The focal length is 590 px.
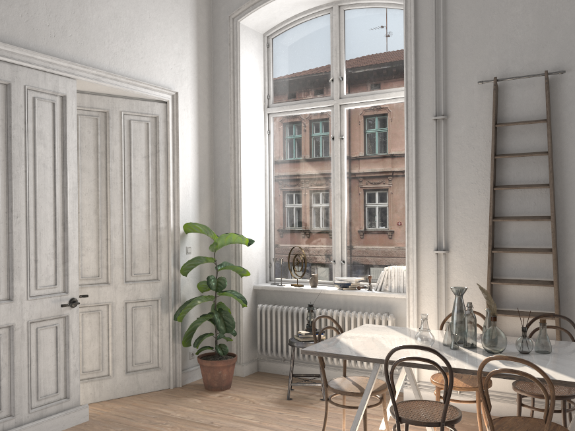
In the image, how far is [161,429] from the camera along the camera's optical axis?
15.0ft

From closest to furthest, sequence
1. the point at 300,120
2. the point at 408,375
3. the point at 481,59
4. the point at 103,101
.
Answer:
the point at 408,375, the point at 481,59, the point at 103,101, the point at 300,120

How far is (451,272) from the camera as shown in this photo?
5044 millimetres

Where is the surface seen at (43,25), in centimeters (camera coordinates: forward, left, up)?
(453, 188, 147)

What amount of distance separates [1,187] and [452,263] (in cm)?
364

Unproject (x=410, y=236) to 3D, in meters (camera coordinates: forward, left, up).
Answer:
(5.22, -1.10, -0.19)

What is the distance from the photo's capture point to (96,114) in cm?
534

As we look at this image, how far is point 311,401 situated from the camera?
17.3 ft

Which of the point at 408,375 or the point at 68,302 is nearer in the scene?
the point at 408,375

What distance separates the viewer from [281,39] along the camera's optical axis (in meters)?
6.51

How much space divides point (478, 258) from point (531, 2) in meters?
2.11

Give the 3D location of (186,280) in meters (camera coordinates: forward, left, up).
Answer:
(5.93, 1.03, -0.66)

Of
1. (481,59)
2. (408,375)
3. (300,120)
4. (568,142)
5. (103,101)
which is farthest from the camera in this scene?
(300,120)

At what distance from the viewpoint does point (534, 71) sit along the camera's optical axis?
15.5 feet

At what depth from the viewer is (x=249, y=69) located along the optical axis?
20.8 feet

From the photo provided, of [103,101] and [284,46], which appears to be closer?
[103,101]

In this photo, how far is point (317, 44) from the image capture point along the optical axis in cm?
628

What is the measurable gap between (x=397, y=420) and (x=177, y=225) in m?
3.09

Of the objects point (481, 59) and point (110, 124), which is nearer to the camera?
point (481, 59)

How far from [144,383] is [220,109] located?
9.57ft

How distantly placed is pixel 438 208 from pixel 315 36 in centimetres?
243

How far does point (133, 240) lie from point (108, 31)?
74.0 inches

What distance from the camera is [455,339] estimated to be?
384 centimetres
